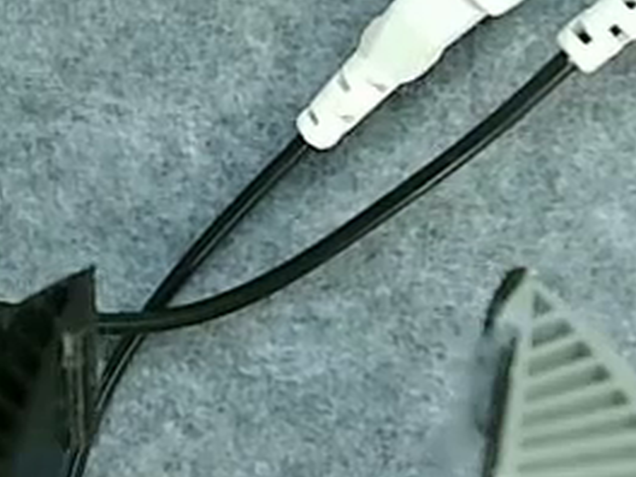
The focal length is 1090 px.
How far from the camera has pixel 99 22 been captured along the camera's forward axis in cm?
17.7

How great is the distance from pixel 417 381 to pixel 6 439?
0.10 m

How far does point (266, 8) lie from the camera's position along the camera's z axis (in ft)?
0.57

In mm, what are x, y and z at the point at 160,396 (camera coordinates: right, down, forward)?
(-28, 28, 193)

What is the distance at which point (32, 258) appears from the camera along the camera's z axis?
190mm

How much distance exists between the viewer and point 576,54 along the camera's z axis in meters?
0.15

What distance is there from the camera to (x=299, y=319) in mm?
186

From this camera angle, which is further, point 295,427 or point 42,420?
point 295,427

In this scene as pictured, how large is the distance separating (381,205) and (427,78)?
0.02 metres

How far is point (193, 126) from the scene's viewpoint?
180mm

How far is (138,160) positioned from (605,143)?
0.241ft

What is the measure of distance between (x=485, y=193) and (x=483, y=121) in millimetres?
14

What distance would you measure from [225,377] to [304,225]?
3.1 centimetres

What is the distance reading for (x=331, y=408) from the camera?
0.621 feet

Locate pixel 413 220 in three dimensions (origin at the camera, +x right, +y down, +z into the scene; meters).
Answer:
(0.015, -0.003, 0.179)

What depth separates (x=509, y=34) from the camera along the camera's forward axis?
0.555 feet

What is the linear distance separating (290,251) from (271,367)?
21 mm

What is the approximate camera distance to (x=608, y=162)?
0.565 ft

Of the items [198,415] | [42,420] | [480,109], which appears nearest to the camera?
[42,420]

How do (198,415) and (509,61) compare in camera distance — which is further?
(198,415)

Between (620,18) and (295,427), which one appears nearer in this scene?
(620,18)

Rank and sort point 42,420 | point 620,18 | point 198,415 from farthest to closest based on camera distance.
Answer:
point 198,415 > point 620,18 > point 42,420

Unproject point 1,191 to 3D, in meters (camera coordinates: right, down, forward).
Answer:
(-0.056, -0.008, 0.187)
